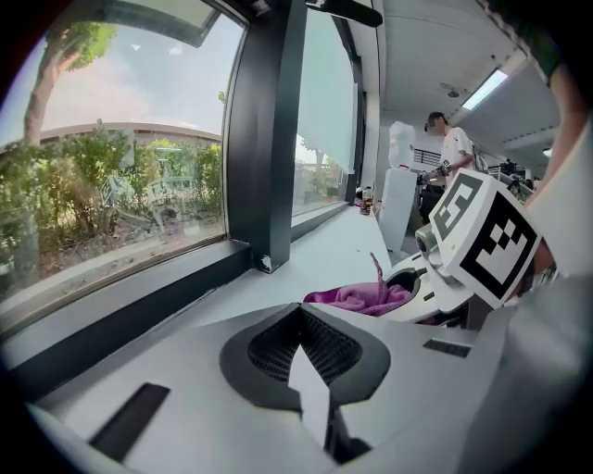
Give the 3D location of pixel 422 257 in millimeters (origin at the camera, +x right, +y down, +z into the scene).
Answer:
(147, 26, 132)

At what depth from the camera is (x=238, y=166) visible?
0.231 m

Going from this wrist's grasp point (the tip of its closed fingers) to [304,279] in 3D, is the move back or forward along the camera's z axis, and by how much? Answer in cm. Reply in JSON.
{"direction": "forward", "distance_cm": 15.4}

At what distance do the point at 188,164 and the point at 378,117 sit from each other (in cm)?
307.9

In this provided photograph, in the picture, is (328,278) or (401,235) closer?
(328,278)

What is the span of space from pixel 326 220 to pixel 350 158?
1.178 m

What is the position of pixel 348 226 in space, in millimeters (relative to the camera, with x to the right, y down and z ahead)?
(259, -47, 677)

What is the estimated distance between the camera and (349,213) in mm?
1061

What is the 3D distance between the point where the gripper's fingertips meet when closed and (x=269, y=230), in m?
0.152

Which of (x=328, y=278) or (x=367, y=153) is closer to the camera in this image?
(x=328, y=278)

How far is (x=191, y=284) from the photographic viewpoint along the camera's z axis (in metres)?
0.165

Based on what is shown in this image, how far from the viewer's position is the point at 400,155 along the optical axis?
105.6cm

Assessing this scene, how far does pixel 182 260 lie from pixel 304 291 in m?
0.212

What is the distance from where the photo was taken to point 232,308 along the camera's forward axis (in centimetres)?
17.9

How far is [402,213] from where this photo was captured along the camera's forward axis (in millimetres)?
1169

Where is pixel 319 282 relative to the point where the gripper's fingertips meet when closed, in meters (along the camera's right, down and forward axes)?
(0.034, 0.037, 0.147)

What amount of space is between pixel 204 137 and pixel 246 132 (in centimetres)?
8.8

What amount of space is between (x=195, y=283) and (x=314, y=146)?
69.3 centimetres

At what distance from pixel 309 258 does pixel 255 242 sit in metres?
0.144

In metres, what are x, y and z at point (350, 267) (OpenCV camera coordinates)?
(0.128, 0.075, 0.318)

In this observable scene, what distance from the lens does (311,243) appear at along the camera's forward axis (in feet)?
1.435

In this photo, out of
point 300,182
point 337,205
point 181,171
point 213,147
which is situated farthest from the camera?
point 337,205

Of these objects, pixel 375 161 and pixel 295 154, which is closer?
pixel 295 154

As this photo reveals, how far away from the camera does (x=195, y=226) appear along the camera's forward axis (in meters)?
0.236

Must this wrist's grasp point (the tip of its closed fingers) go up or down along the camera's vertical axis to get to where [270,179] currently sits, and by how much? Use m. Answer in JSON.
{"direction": "up", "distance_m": 0.143}

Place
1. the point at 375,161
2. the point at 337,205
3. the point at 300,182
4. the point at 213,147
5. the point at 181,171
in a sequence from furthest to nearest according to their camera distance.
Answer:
the point at 375,161, the point at 337,205, the point at 300,182, the point at 213,147, the point at 181,171

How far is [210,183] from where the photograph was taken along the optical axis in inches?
9.62
